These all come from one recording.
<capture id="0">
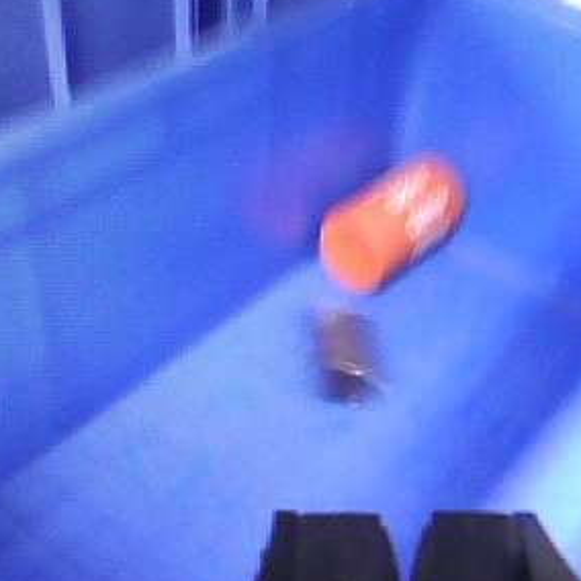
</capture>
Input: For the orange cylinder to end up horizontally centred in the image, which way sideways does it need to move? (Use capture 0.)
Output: Left
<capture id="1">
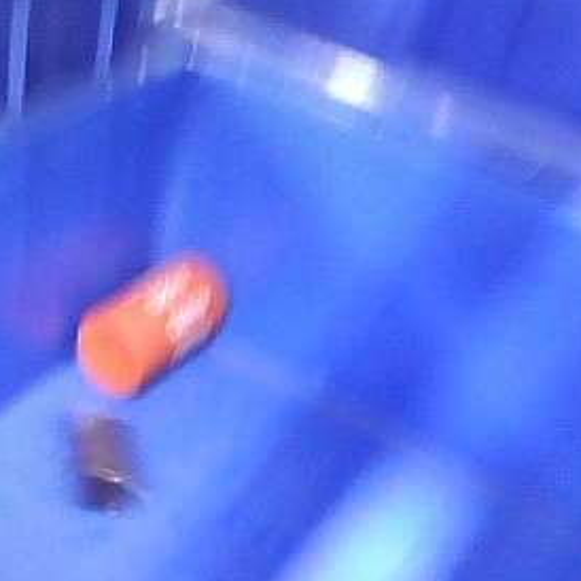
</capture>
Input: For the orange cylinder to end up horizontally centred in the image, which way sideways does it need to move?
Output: Right
